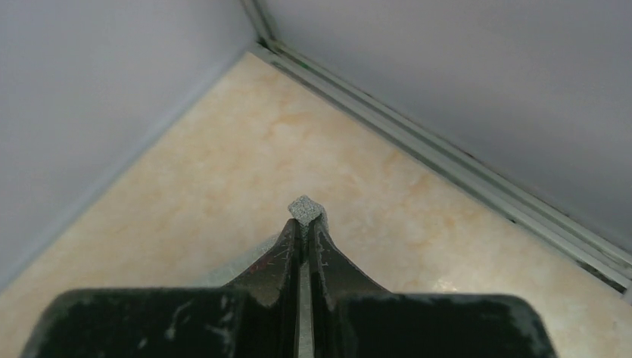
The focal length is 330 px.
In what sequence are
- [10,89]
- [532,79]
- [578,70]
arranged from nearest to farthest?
[578,70] < [532,79] < [10,89]

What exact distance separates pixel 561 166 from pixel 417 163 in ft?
0.507

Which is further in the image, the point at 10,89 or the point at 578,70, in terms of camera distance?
the point at 10,89

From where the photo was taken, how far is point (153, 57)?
509mm

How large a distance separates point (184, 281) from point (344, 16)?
0.413 metres

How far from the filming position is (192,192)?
0.499 m

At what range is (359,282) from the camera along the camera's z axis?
8.0cm

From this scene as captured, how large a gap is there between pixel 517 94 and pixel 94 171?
2.022 feet

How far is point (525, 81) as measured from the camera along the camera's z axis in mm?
299

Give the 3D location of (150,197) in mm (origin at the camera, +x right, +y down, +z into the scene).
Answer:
(-261, 30, 516)

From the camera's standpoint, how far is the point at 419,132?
45.5cm

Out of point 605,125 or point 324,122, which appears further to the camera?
point 324,122

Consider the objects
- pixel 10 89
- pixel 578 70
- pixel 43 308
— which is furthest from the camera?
pixel 43 308

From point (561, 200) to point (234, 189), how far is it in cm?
41.9

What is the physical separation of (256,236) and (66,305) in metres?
0.421

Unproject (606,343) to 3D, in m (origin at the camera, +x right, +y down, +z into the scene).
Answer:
(0.279, 0.159, 0.311)

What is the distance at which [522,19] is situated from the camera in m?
0.257

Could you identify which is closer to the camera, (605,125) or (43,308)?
(605,125)

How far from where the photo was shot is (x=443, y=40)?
1.092 feet

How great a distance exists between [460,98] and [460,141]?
78mm

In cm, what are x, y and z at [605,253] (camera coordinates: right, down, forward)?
(30.4, 7.8, 33.9)

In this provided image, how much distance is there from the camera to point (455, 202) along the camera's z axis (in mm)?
398

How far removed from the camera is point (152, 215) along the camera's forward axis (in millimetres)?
502
